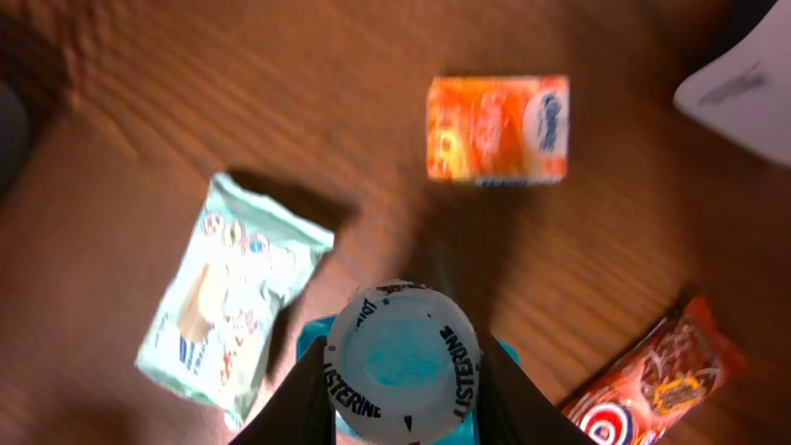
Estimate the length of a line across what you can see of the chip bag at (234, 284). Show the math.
Physical size ≈ 11.9 cm
Edges: (180, 394), (276, 203)
Apparent size = sqrt((276 - 180)^2 + (394 - 203)^2) = 214 px
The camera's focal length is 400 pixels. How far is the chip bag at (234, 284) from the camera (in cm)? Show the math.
Depth = focal length * physical size / apparent size = 400 * 11.9 / 214 = 22.2 cm
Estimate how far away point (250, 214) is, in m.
0.22
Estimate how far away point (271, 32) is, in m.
0.25
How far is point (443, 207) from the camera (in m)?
0.24
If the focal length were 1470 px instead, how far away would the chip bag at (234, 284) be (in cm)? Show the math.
Depth = focal length * physical size / apparent size = 1470 * 11.9 / 214 = 81.7 cm
